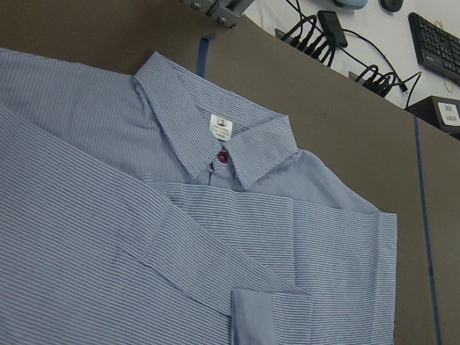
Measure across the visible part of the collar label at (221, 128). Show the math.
True size ≈ 2.4 cm
Opposite edges: (209, 125), (231, 132)
Size in the image = sqrt((231 - 209)^2 + (132 - 125)^2) = 23 px
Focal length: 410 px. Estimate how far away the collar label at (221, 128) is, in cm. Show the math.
Distance from the camera = focal length * true size / size in the image = 410 * 2.4 / 23 = 42.8 cm
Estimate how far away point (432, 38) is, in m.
1.04
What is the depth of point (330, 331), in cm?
45.7
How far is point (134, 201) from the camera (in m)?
0.35
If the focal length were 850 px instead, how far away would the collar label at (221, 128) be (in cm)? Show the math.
Distance from the camera = focal length * true size / size in the image = 850 * 2.4 / 23 = 88.7 cm
